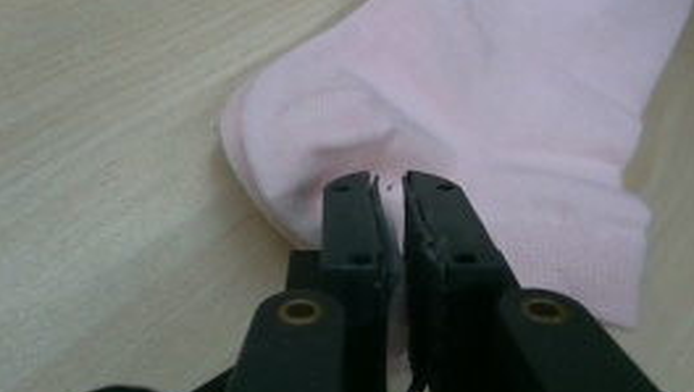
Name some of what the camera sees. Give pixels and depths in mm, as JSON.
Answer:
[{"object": "sock", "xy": [521, 35], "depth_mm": 160}]

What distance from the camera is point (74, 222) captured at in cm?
10.9

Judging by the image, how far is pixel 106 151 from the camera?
116 millimetres

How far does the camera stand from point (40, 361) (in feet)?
0.322

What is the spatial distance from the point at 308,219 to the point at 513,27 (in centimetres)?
9.6

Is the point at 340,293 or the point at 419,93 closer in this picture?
the point at 340,293

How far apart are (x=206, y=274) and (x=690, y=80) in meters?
0.165

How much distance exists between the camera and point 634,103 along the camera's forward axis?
6.48 inches

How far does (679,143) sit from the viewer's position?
0.561 feet

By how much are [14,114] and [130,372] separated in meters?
0.056

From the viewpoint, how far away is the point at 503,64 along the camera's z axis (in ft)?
0.492

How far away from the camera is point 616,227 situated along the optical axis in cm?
12.6

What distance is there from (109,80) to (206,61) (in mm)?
22

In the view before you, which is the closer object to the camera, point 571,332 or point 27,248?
point 571,332

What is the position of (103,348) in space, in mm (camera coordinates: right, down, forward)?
(-44, 27, 102)

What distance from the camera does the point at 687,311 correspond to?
147 millimetres

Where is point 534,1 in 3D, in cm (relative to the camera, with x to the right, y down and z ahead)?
(5.5, -5.7, 16.6)

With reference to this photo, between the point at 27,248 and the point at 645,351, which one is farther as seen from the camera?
the point at 645,351
